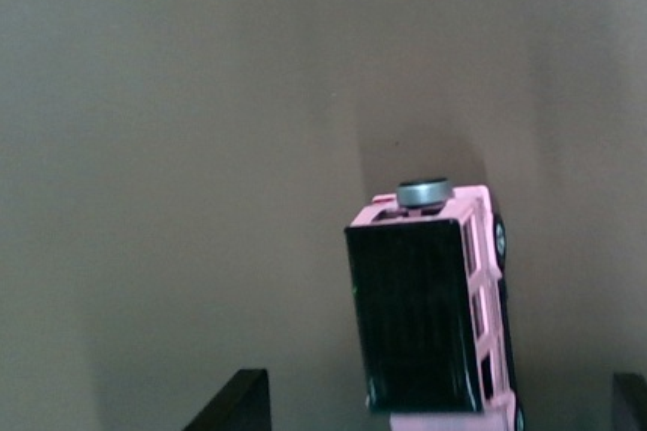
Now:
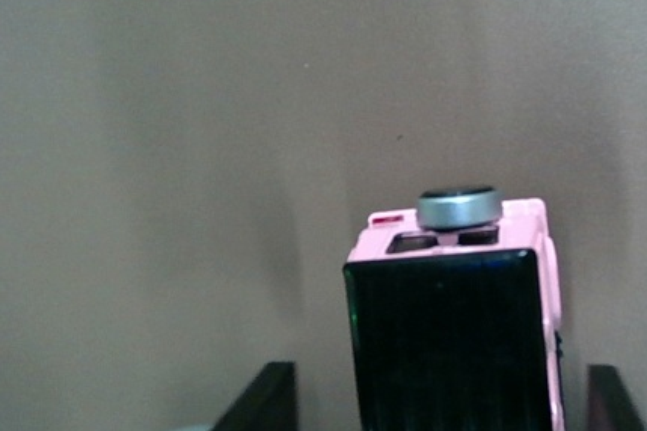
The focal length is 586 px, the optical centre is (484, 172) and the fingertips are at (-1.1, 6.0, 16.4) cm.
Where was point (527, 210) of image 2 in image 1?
[472, 193]
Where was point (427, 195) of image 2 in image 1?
[402, 184]
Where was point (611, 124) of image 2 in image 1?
[546, 132]
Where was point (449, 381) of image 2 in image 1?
[407, 301]
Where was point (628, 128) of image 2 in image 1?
[557, 135]
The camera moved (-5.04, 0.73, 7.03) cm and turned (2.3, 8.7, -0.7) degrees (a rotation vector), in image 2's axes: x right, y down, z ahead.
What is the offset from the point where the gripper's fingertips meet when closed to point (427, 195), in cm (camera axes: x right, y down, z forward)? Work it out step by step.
Same point in image 1: (402, 184)
Lens distortion: small
With the camera's turn undone = (402, 184) rotated by (-2.3, -8.7, 0.7) degrees = (308, 207)
Disparity in x = 308 - 427 = -119 px
Pixels from centre = 308 - 484 = -176 px
Depth = (focal length × move right - pixels from centre × move ahead) / disparity = (586 × (-5.04) - (-176) × 7.03) / (-119) = (-2953.44 - (-1237.28)) / (-119) = -1716.16 / (-119) = 14.4 cm
Right of the camera = (x - centre x) × depth / focal length = (427 - 484) × 14.4 / 586 = -1.4 cm
Down from the camera = (y - centre y) × depth / focal length = (195 - 172) × 14.4 / 586 = 0.6 cm
From the fingertips = (right, down, depth) - fingertips = (-1.4, 0.6, 14.4) - (-1.1, 6.0, 16.4) = (-0.3, -5.4, -2.0) cm
Is that point where the fingertips would close? no
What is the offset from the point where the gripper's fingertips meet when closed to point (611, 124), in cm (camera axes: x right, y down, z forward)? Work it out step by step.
Same point in image 1: (546, 132)
Lens distortion: small
With the camera's turn undone = (546, 132) rotated by (-2.3, -8.7, 0.7) degrees = (457, 156)
Disparity in x = 457 - 611 = -154 px
Pixels from centre = 457 - 484 = -27 px
Depth = (focal length × move right - pixels from centre × move ahead) / disparity = (586 × (-5.04) - (-27) × 7.03) / (-154) = (-2953.44 - (-189.81)) / (-154) = -2763.63 / (-154) = 17.9 cm
Right of the camera = (x - centre x) × depth / focal length = (611 - 484) × 17.9 / 586 = 3.9 cm
Down from the camera = (y - centre y) × depth / focal length = (124 - 172) × 17.9 / 586 = -1.5 cm
From the fingertips = (right, down, depth) - fingertips = (3.9, -1.5, 17.9) - (-1.1, 6.0, 16.4) = (5.0, -7.5, 1.5) cm
Is that point where the fingertips would close? no
